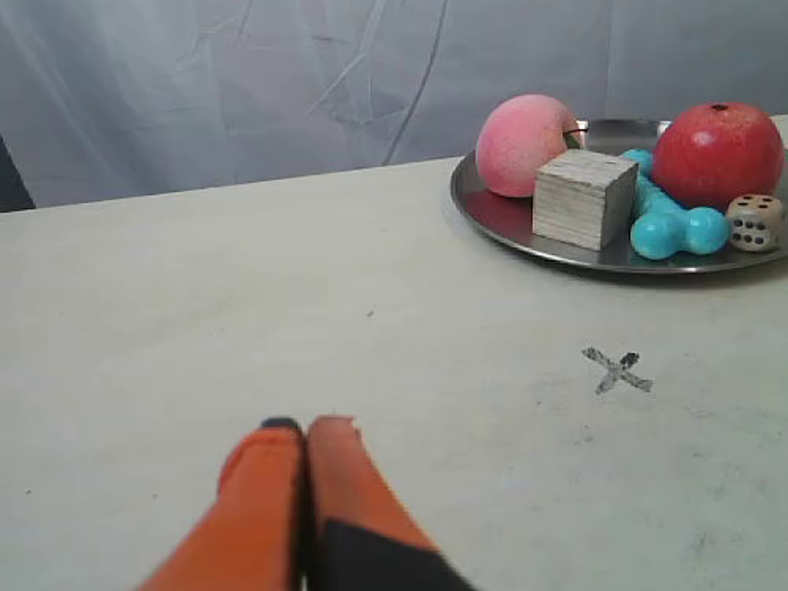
Starting your eye at the red ball at column 717, row 155 in the image and moving it to the pink ball at column 520, row 139, does your gaze move right or left?
left
Which is horizontally closer to the right edge of the image, the cube at column 583, row 194 or the die at column 755, row 215?
the die
If crop_x is updated from the red ball at column 717, row 155's center x to the pink ball at column 520, row 139's center x, does the crop move toward the right or left?
left
If the arm reached for the image centre instead of the die at column 755, row 215, which way would it need to shift to reach the die at column 755, row 215, left or right?
right
